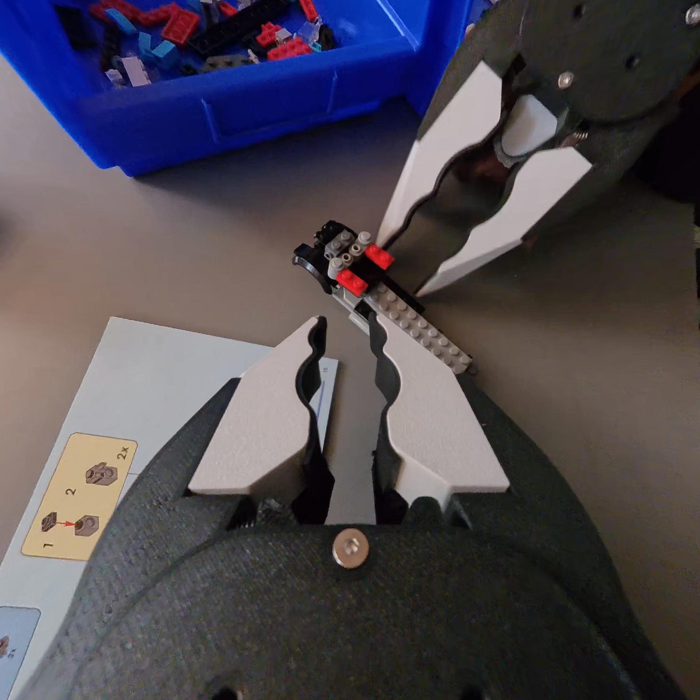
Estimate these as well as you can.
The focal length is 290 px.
Operator: The spot at pixel column 668, row 331 — depth? Measure in centimeters.
Robot: 22.7 cm.
Operator: The spot at pixel column 168, row 347 is how far from the camera? Measure in centimeters.
Robot: 16.0 cm.
Operator: What's the distance to the spot at pixel column 155, row 292 from the camera position? Measure in centimeters.
Robot: 16.8 cm.
